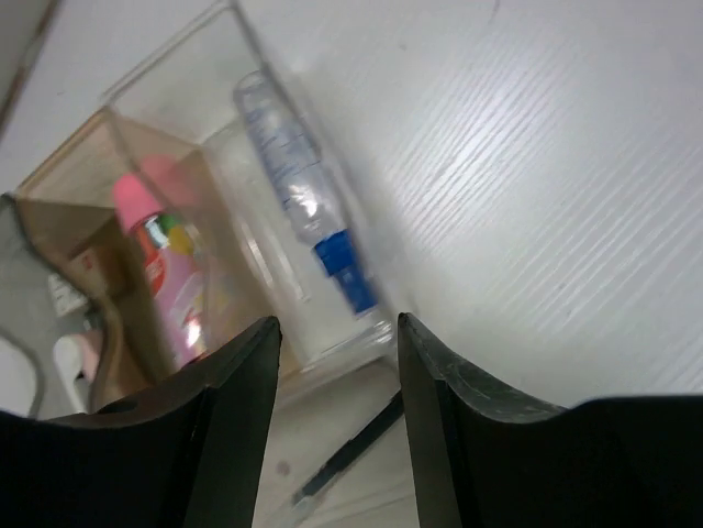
The lateral shift required before the jaws line up with the blue cap is 0.003 meters to the left.
The range from the camera to the blue cap is 0.205 meters.
